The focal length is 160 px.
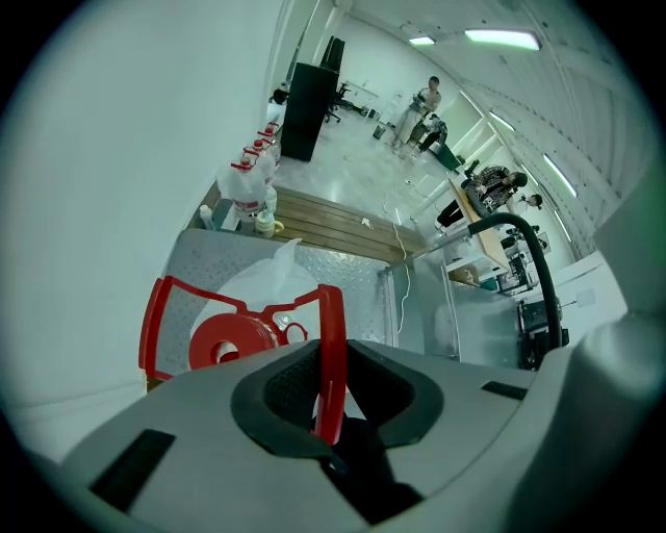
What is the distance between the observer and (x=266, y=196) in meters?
0.930

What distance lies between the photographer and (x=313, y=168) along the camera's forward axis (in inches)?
68.82

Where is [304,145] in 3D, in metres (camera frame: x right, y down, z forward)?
(-0.312, -1.389, 1.536)

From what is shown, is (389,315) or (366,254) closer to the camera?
(389,315)

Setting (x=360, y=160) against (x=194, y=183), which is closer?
(x=194, y=183)

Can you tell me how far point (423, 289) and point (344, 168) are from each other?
2035mm

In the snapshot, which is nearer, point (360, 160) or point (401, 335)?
point (401, 335)

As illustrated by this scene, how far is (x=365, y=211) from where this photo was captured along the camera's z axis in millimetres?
1608

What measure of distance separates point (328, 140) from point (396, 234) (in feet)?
6.611

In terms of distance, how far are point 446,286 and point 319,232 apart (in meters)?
0.924

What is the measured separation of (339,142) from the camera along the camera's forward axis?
2301 millimetres

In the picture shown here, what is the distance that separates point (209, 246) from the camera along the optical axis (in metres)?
0.578

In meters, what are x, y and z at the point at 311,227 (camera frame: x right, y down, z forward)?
(-0.152, -0.293, 1.180)

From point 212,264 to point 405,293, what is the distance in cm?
119.1

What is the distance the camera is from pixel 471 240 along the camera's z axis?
2484 millimetres

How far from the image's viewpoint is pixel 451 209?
208.2cm

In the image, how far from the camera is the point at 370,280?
80.4 cm

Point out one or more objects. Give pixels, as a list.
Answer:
- red cap [224,340]
- red carrying handle [330,351]
